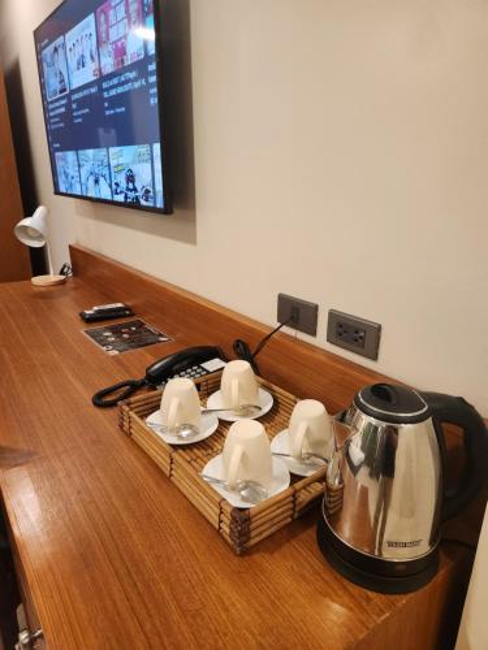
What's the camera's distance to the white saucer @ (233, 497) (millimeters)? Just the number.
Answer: 733
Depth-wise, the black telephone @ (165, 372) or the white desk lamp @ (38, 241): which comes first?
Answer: black telephone
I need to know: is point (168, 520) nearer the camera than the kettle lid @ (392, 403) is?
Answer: No.
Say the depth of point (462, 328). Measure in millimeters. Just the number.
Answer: 774
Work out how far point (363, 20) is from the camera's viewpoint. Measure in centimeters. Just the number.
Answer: 80.3
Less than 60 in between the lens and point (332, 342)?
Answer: Yes.
